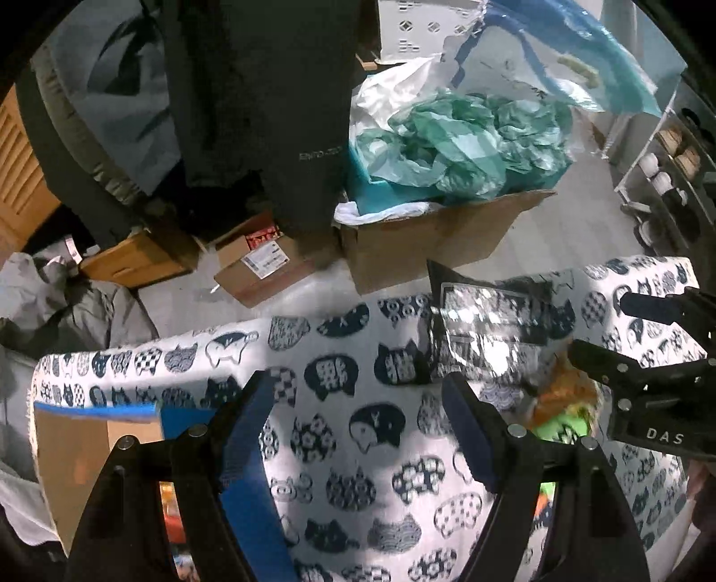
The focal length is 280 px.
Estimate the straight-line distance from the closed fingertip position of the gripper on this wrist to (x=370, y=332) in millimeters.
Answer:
66

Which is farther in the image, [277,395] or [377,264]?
[377,264]

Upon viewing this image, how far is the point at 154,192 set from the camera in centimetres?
31.7

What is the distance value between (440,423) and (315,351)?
0.342 ft

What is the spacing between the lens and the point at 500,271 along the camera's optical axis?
2.034 ft

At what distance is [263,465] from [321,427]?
64 mm

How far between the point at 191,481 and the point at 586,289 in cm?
30.4

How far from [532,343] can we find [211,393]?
254mm

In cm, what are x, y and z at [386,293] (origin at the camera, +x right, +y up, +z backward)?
(6.9, 1.7, -61.3)

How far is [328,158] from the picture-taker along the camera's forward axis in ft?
0.766

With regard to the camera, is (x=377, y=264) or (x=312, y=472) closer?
(x=312, y=472)

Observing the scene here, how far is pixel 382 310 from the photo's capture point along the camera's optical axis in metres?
0.199

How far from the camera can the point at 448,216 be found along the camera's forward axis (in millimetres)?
342

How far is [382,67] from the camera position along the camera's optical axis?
1.187 feet

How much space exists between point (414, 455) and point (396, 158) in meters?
0.273

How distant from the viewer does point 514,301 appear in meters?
0.165

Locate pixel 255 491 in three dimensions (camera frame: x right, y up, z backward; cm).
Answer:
(-7.3, -13.6, -15.3)

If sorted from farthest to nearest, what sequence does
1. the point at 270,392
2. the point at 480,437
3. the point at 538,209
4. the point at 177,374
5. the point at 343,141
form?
the point at 538,209
the point at 343,141
the point at 177,374
the point at 270,392
the point at 480,437

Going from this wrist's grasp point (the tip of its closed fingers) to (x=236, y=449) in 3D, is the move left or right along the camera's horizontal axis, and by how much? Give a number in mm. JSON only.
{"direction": "left", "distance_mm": 37}

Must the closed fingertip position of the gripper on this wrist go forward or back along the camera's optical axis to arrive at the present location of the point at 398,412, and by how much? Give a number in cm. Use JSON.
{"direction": "forward", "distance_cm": 4.7}

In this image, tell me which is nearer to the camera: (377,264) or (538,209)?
(377,264)

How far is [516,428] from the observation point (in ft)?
0.225

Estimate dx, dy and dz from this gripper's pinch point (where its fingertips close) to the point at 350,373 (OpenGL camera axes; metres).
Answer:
(-0.004, -0.015, -0.057)

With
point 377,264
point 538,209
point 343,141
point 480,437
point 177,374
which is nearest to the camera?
point 480,437

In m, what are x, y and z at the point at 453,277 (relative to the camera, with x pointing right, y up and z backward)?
(0.066, 0.017, -0.179)

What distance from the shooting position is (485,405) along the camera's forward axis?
0.081 m

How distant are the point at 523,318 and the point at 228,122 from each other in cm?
40.8
